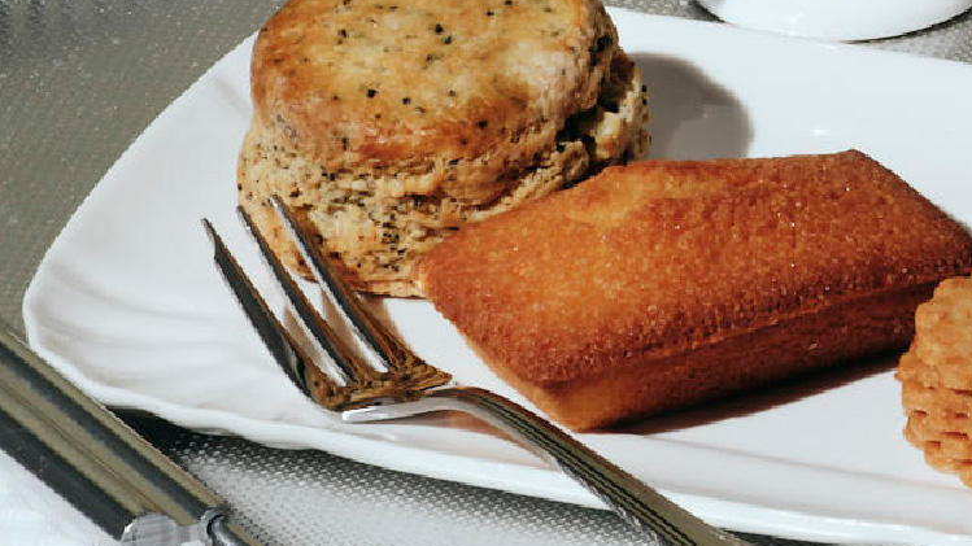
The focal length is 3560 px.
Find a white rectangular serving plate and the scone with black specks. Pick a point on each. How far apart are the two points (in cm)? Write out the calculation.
White rectangular serving plate: at (819, 424), depth ≈ 58.7 cm
Scone with black specks: at (431, 103), depth ≈ 60.8 cm
Offset across the image ≈ 8.5 cm
Depth offset = 60.8 - 58.7 = 2.1 cm
Distance = √(offset across the image² + depth offset²) = √(8.5² + 2.1²) = 8.8 cm
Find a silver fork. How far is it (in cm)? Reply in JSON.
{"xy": [439, 393], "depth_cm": 58.3}
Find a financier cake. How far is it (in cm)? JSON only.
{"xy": [694, 278], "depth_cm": 58.8}
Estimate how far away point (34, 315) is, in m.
0.602
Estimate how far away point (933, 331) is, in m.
0.569
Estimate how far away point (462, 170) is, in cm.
60.7
